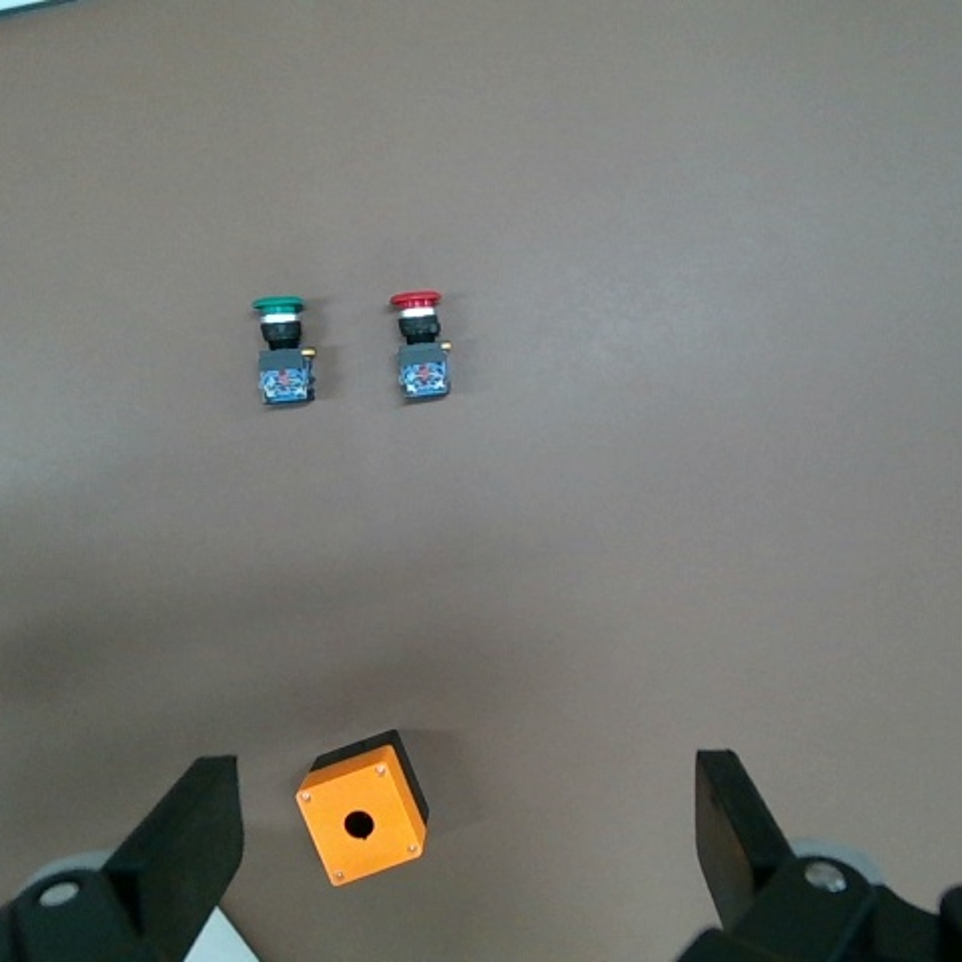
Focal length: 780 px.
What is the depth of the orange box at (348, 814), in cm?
57.2
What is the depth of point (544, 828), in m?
0.642
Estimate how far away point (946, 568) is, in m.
0.625
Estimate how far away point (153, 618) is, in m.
0.623
